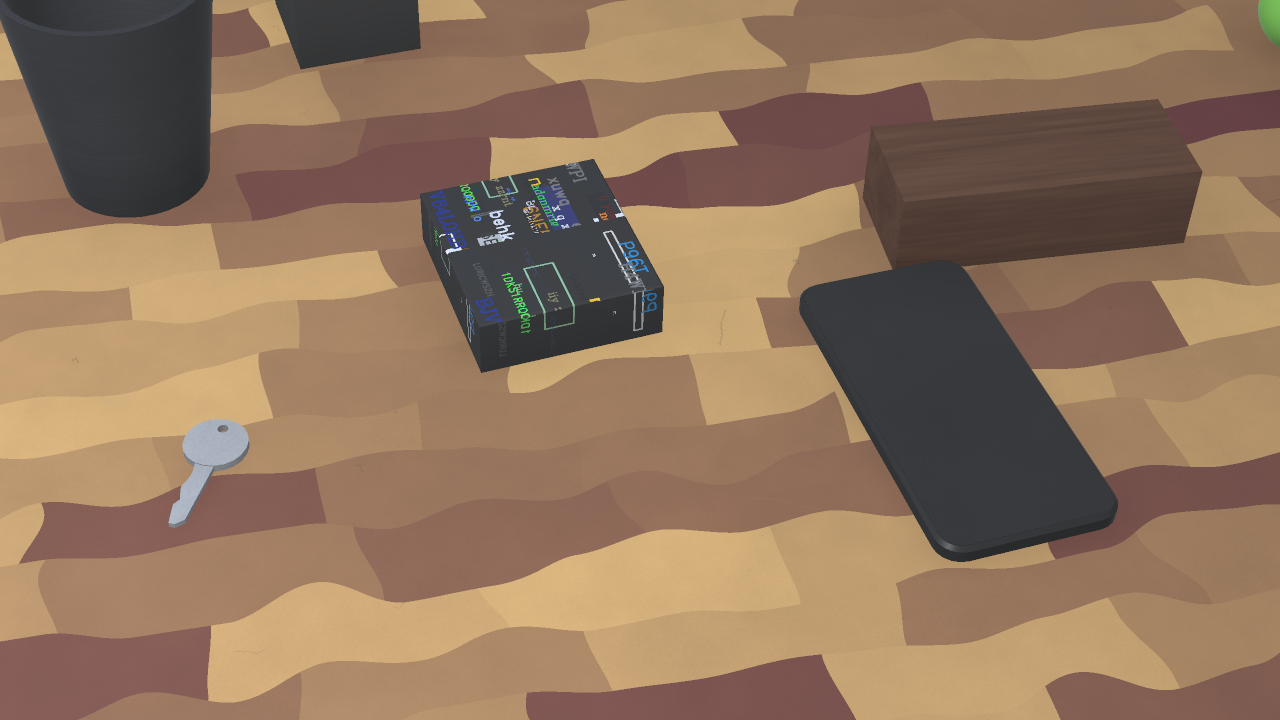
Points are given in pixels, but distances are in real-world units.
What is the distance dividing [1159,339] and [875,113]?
0.177 metres

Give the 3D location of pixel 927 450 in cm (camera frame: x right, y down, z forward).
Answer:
(10.5, 3.3, 76.5)

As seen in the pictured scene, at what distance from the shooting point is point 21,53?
809 mm

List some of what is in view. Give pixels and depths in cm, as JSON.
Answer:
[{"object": "key", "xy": [207, 460], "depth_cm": 76.0}, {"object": "box", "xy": [540, 265], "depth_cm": 80.9}]

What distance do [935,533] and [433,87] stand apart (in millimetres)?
334

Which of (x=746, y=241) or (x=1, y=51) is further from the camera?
(x=1, y=51)

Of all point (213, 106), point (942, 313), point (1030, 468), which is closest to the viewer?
point (1030, 468)

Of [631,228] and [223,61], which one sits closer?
[631,228]

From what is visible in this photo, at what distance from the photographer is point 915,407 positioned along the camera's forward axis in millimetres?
781

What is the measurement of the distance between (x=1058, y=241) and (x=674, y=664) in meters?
0.268

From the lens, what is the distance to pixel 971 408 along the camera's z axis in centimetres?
78.1

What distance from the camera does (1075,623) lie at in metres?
0.717

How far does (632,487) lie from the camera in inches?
29.88

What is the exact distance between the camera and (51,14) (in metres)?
0.855

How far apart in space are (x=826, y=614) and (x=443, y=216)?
231 mm

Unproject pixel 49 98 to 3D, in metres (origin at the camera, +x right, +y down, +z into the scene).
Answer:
(-0.232, -0.103, 0.820)

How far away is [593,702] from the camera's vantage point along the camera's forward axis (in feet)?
2.257

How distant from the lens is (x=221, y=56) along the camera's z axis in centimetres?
94.9
